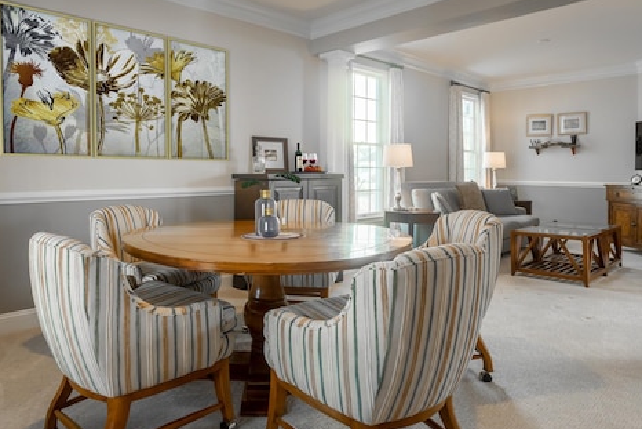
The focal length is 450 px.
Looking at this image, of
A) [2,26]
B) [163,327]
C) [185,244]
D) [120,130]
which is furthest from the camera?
[120,130]

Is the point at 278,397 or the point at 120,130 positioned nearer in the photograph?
the point at 278,397

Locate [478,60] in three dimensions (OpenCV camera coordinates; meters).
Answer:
(2.18, -2.17, 6.45)

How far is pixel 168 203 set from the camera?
3.77 metres

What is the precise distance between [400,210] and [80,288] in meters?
4.44

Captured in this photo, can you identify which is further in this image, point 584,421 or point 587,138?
point 587,138

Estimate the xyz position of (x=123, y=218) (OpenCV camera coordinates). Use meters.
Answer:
(-1.25, 0.03, 2.77)

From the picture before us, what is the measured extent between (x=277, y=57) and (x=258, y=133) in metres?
0.82

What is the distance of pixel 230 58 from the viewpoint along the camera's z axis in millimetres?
4073

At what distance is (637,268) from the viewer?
5.30 m

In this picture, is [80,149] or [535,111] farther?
[535,111]

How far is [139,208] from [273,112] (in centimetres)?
196

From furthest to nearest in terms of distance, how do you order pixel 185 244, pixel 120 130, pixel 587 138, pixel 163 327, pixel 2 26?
1. pixel 587 138
2. pixel 120 130
3. pixel 2 26
4. pixel 185 244
5. pixel 163 327

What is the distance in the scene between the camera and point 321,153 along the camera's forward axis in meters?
4.91

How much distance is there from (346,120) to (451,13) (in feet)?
6.13

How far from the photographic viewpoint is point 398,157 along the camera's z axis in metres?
5.49

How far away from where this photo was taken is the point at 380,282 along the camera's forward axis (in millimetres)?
1240

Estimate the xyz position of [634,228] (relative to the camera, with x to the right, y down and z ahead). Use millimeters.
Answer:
(3896, 156, 6058)

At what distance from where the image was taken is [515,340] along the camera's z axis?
10.2ft

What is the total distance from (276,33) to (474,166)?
4.66 meters

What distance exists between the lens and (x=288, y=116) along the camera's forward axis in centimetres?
462

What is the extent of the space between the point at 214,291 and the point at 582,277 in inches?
138

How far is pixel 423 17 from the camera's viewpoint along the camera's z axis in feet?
12.7
